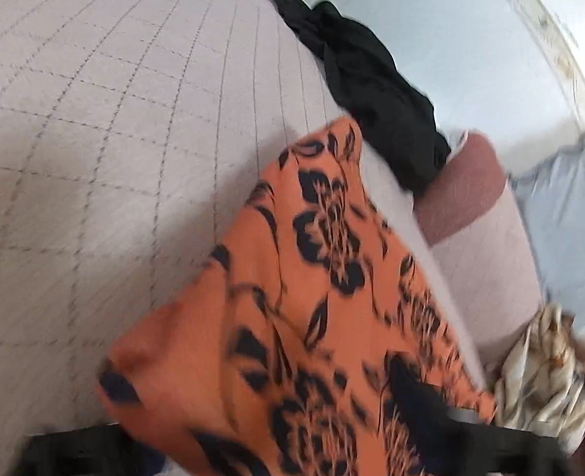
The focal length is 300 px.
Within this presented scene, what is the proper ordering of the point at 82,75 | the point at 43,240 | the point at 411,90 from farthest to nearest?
1. the point at 411,90
2. the point at 82,75
3. the point at 43,240

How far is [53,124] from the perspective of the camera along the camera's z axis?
7.6cm

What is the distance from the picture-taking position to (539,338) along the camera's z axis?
1.716 ft

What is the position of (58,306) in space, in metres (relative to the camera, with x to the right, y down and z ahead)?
(-0.066, 0.017, 0.064)

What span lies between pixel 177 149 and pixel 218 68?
8.9cm

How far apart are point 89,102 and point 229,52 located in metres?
0.133

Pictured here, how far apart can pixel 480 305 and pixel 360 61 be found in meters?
0.541

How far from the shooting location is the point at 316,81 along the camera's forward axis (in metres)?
0.315

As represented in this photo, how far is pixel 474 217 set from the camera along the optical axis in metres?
0.506

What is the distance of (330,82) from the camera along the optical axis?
35.4 centimetres

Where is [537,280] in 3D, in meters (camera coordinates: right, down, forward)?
(0.632, 0.085, 0.583)

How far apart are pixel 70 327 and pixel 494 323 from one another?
2.447ft

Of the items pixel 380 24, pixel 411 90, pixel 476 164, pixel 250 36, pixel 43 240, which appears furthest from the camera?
pixel 380 24

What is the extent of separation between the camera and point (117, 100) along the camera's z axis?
10.2 cm

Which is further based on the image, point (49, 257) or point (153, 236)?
point (153, 236)

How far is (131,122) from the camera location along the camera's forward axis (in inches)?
4.09

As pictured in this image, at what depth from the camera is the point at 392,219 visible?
0.325 m

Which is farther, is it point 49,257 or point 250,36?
point 250,36

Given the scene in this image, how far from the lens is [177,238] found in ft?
0.343

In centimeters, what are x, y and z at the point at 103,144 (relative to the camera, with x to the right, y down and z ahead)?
(-6.8, -3.6, 9.0)

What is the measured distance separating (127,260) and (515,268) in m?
0.707

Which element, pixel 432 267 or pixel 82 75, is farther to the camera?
pixel 432 267

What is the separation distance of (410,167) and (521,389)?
583 millimetres
